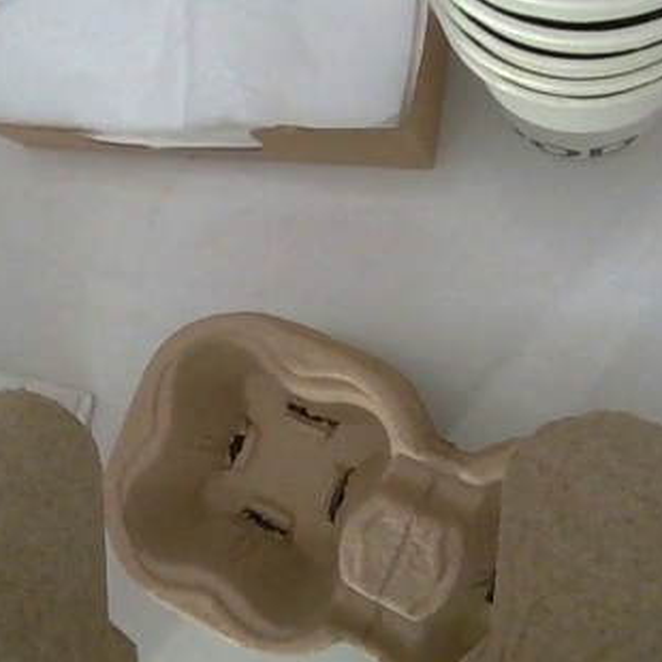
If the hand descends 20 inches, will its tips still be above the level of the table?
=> No
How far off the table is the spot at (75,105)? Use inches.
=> It's 1.7 inches up.
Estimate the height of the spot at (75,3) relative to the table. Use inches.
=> Its height is 1.7 inches.
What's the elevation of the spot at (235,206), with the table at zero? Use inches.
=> It's 0.0 inches up.
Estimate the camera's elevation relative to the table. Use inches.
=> The camera is at 13.5 inches.
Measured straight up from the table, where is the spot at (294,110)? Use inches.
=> It's 1.9 inches up.
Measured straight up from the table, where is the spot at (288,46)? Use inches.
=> It's 1.7 inches up.
